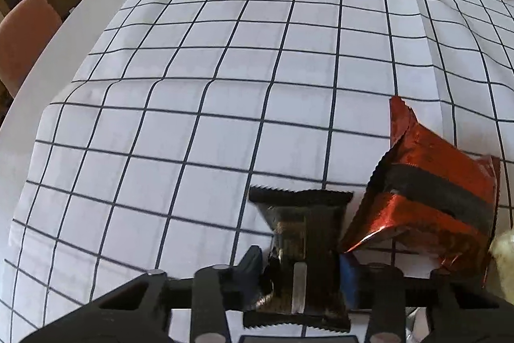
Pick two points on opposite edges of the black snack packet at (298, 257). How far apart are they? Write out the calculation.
Physical size: about 6.5 cm
Edges: (296, 324), (301, 191)
Size in pixels = sqrt((301 - 296)^2 + (324 - 191)^2) = 133 px
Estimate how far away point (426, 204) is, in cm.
12.7
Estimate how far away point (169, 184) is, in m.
0.185
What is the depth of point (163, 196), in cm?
18.2
